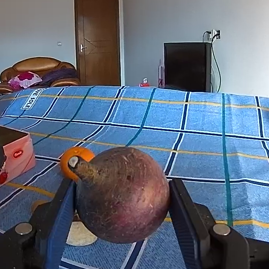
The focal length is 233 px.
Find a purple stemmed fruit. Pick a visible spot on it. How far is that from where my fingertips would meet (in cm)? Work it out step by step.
Where the fingertips would meet: pixel (122, 188), depth: about 12.9 cm
Purple stemmed fruit: pixel (123, 196), depth: about 9.4 cm
Ahead = object depth - fingertip depth = 9.4 - 12.9 = -3.5 cm
Right of the fingertips: about 0.0 cm
Down from the fingertips: about -0.6 cm
Distance = sqrt(ahead^2 + right^2 + down^2) = sqrt((-3.5)^2 + 0.0^2 + (-0.6)^2) = 3.6 cm
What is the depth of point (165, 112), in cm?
46.5
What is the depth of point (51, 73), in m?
3.631
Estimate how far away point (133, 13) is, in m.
3.597
